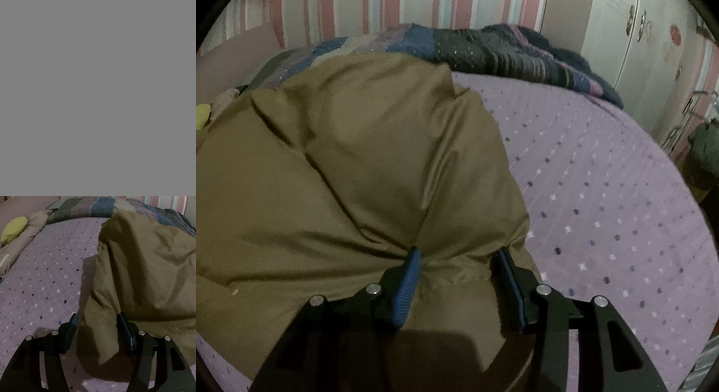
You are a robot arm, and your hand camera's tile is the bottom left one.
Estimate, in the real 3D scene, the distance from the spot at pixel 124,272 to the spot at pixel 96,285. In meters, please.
around 0.035 meters
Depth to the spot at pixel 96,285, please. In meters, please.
around 0.101 meters
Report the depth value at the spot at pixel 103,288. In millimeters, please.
around 99 millimeters
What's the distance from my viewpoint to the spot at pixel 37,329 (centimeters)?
around 16.3 centimeters
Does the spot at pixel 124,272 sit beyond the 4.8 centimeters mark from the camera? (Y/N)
Y
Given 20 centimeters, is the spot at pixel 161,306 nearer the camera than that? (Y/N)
Y
